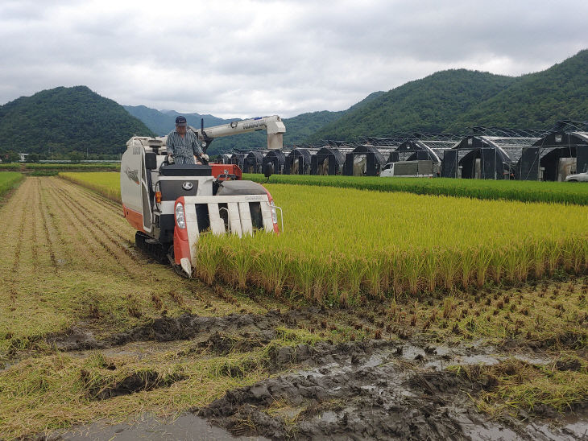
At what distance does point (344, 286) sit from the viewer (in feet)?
17.7

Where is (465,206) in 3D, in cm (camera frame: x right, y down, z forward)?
(407, -33, 1092)

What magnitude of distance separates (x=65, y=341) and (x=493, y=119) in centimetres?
5688

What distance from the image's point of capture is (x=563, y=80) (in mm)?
55656

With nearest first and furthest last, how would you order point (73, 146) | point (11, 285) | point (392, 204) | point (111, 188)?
point (11, 285)
point (392, 204)
point (111, 188)
point (73, 146)

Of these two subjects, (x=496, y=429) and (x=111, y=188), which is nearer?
(x=496, y=429)

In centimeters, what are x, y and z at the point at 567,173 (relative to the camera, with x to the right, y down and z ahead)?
(1349, -232, 2277)

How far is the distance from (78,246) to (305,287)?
5.70 m

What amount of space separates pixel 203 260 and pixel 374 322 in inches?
94.5

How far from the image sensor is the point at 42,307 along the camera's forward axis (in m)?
4.96

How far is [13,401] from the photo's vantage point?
296 cm

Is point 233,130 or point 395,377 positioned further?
point 233,130

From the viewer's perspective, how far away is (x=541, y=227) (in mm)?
7301

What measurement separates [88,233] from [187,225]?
18.2ft

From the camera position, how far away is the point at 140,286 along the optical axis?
5941 mm

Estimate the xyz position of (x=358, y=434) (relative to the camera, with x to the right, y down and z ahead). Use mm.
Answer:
(375, 1235, 2666)

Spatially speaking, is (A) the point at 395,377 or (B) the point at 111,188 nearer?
(A) the point at 395,377

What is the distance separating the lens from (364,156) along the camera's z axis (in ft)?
112

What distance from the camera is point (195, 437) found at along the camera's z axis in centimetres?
267

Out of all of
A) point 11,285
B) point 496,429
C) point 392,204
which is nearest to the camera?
point 496,429

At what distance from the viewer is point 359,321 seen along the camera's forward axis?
4676 millimetres

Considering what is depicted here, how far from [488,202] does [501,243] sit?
636 centimetres

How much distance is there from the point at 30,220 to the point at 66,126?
7281 centimetres
